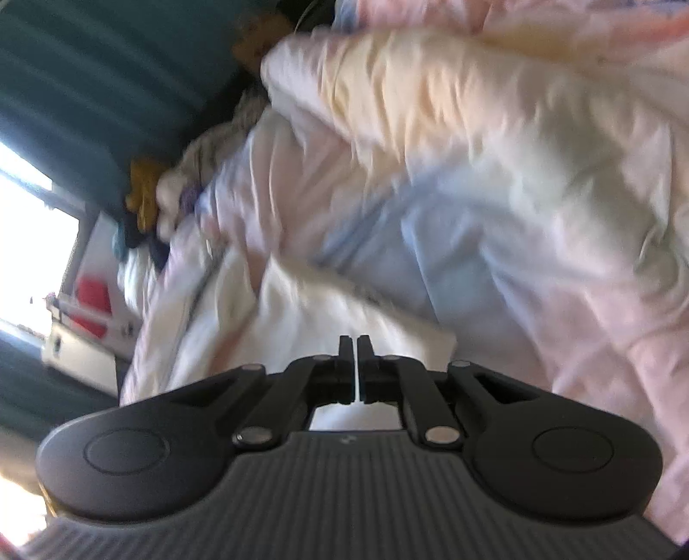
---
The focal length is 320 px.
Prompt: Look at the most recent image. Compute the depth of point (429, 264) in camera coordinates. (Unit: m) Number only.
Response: 0.268

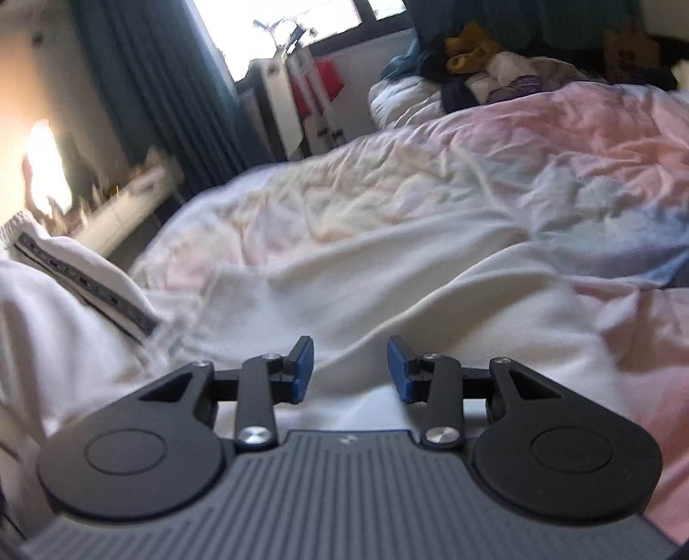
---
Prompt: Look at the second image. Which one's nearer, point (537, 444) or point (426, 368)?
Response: point (537, 444)

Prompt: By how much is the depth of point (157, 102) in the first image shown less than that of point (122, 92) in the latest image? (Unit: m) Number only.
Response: 0.223

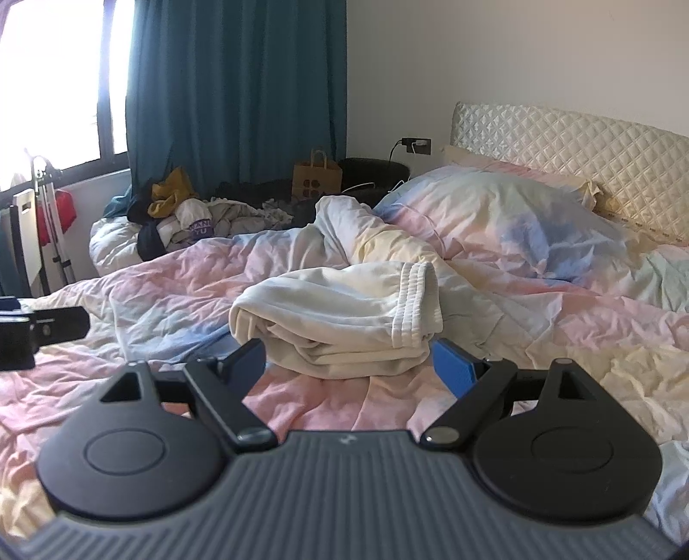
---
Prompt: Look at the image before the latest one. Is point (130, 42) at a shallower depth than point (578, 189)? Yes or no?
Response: No

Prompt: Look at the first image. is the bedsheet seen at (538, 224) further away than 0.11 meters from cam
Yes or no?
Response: Yes

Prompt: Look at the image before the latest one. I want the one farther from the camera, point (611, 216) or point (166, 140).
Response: point (166, 140)

